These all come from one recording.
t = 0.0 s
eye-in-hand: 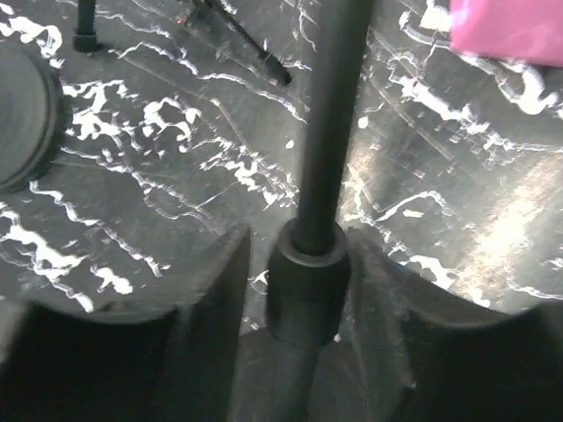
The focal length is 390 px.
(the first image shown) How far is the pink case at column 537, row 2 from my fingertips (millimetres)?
163 mm
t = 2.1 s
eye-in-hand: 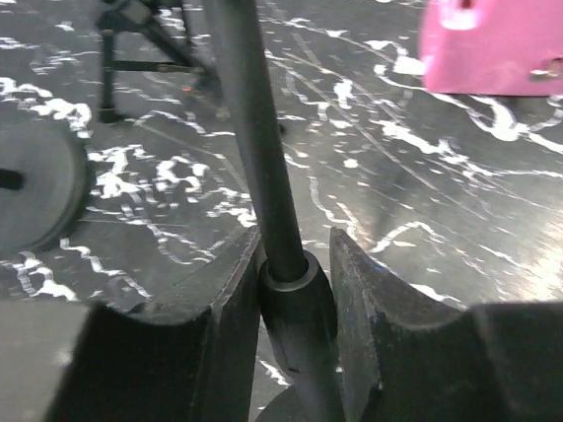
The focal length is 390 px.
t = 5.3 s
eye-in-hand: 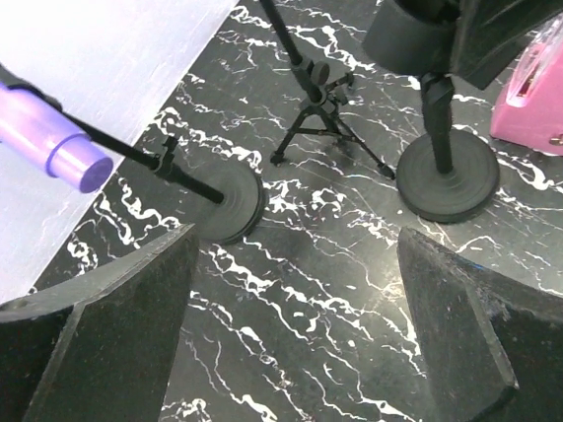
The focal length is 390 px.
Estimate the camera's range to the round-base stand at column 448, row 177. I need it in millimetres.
422 mm
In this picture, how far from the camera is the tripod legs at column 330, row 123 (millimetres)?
454 mm
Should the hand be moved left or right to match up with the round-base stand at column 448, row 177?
right
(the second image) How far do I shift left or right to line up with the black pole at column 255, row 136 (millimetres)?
left by 9 mm
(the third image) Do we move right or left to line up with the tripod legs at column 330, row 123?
right
